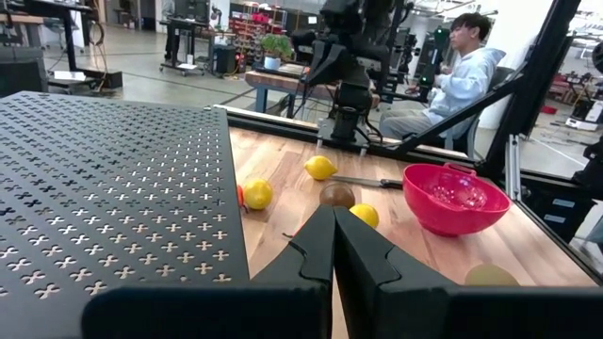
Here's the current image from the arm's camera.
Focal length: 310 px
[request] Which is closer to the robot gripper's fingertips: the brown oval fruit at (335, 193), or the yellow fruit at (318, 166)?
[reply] the brown oval fruit
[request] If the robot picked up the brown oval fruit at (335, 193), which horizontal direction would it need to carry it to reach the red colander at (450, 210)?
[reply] right
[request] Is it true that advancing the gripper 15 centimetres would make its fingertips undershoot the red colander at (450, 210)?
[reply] yes
